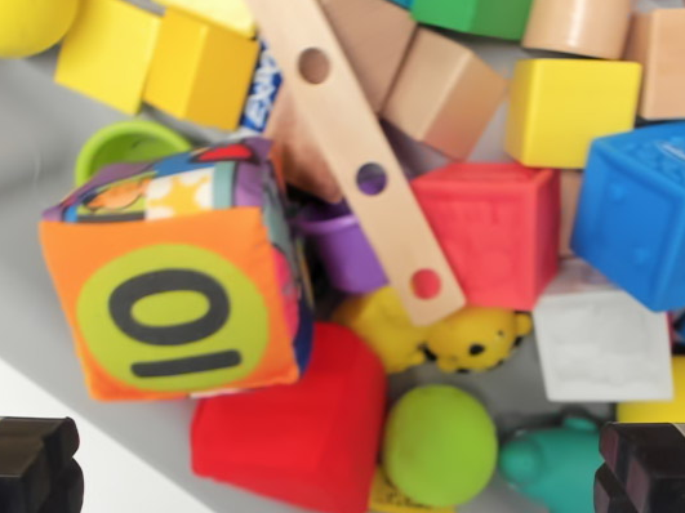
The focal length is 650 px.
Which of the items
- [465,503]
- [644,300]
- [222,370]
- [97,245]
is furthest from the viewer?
[465,503]

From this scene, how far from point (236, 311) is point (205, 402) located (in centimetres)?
8.4

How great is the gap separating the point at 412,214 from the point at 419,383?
0.423 ft

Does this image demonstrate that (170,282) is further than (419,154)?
No

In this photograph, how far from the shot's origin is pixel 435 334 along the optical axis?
12.78 inches

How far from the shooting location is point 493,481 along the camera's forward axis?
366mm

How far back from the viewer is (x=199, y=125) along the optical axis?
32.1 centimetres

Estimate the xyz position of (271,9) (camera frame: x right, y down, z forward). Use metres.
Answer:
(-0.028, -0.097, 0.261)

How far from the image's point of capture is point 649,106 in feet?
0.906

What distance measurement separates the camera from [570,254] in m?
0.315

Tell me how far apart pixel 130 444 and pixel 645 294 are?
232 millimetres

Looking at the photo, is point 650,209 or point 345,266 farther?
point 345,266

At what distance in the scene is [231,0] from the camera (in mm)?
284

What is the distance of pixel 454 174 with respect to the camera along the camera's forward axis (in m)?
0.294

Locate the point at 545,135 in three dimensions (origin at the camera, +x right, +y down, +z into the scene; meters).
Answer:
(0.088, -0.052, 0.281)

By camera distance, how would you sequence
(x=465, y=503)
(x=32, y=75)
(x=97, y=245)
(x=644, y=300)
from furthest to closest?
(x=465, y=503) → (x=32, y=75) → (x=644, y=300) → (x=97, y=245)

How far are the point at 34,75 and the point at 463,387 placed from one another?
27.0 cm

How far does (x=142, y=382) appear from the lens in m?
0.242

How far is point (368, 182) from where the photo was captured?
0.289 metres

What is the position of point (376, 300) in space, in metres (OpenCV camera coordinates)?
(0.016, 0.021, 0.309)

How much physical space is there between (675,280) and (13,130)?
0.291 metres

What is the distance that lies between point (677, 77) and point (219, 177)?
19.5cm

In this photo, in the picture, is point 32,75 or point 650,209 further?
point 32,75
